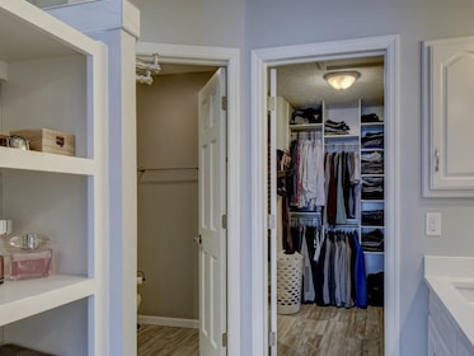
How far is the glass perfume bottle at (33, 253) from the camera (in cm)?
90.5
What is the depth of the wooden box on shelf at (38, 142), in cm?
84.3
